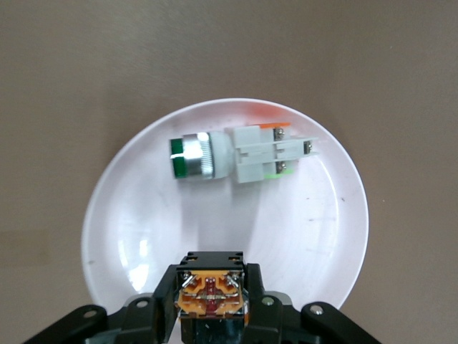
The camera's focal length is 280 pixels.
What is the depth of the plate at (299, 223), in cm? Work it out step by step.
True size ≈ 18.2 cm
Edges: (88, 207), (365, 201)
Size in pixels = √((365 - 88)² + (207 - 201)²) = 277 px
Distance from the camera = focal length · true size / size in pixels = 280 · 18.2 / 277 = 18.4 cm
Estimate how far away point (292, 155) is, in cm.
15.4
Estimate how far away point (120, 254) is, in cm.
17.9
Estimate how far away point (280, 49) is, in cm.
17.9
